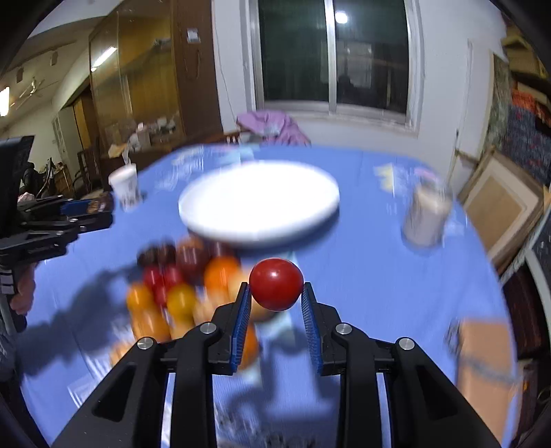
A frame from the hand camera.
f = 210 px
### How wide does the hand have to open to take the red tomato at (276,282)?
approx. 3.0 cm

